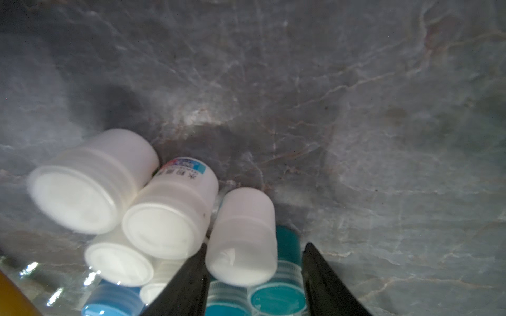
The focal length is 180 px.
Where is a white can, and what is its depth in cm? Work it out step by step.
Pixel: (166, 220)
Edge pixels: (143, 188), (207, 228)
Size in pixels = √((207 - 143)² + (228 - 188)²) = 75 px
Physical size ≈ 3.3 cm
Depth = focal length × physical size / size in pixels = 180 × 3.3 / 75 = 7.9 cm
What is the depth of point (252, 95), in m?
0.080
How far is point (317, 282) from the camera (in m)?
0.076
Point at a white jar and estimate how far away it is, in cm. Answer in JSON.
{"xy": [83, 188], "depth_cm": 6.8}
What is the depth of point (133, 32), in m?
0.071
